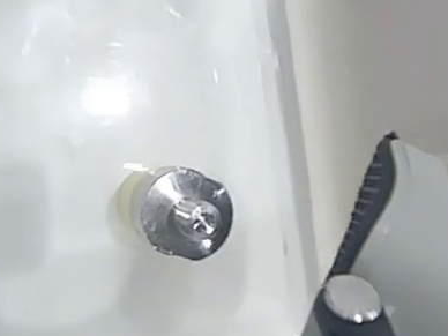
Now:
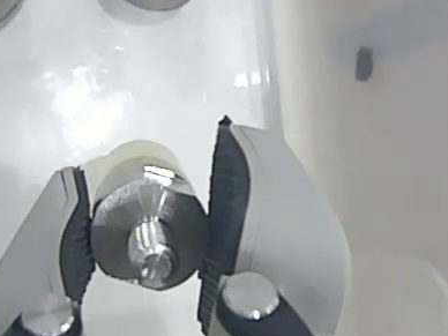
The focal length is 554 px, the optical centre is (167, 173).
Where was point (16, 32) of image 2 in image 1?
out of view
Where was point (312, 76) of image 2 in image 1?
out of view
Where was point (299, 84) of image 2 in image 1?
out of view
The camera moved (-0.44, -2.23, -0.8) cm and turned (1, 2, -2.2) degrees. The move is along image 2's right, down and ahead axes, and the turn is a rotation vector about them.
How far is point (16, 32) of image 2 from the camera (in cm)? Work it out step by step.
Same point in image 1: out of view, so can't triangulate
Estimated depth ≈ 18.5 cm
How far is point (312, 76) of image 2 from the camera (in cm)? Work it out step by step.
Same point in image 1: out of view, so can't triangulate
Estimated depth ≈ 18.5 cm
